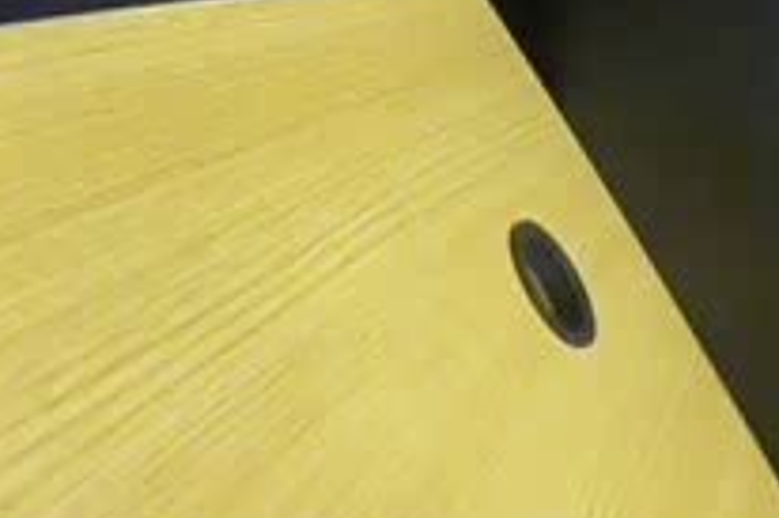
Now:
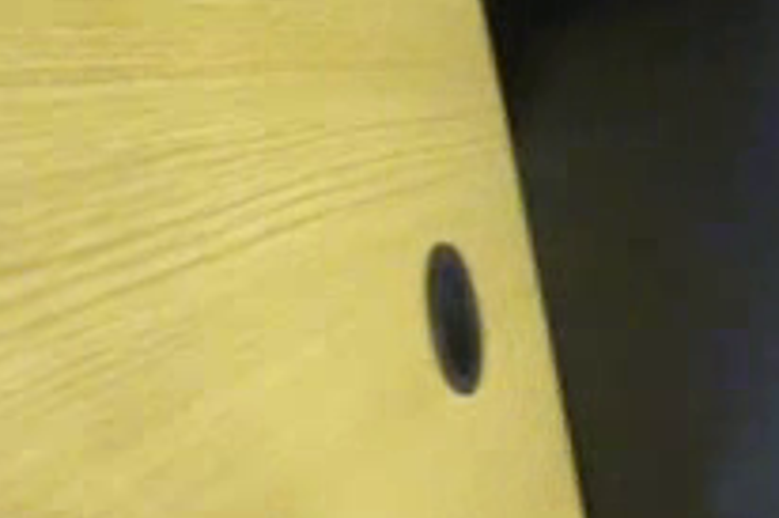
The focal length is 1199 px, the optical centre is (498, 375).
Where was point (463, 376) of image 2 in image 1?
[577, 329]
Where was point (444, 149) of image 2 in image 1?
[496, 138]
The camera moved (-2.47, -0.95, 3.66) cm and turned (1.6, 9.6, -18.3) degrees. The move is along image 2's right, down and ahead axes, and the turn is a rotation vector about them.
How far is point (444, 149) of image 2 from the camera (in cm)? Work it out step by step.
Match in image 1: (496, 138)
Lens distortion: too large to triangulate
Depth ≈ 40.8 cm
